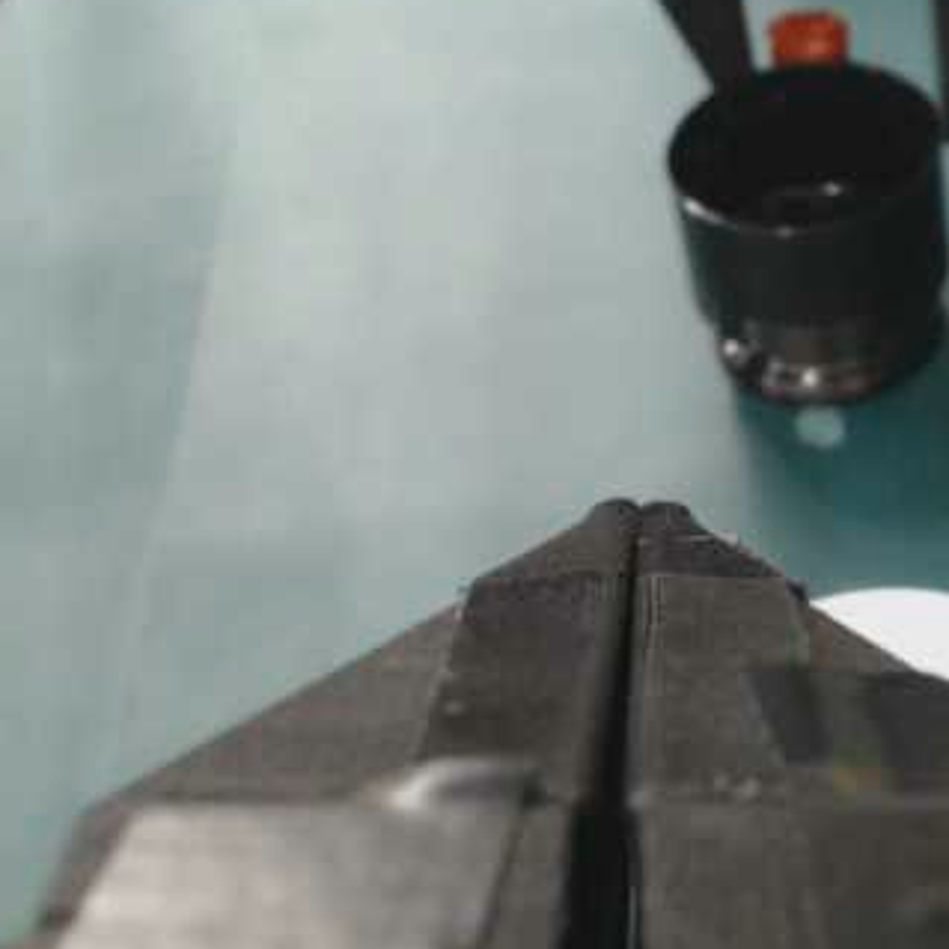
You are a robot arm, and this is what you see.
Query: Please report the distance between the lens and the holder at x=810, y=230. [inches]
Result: 18 inches
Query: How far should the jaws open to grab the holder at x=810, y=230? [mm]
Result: 67 millimeters
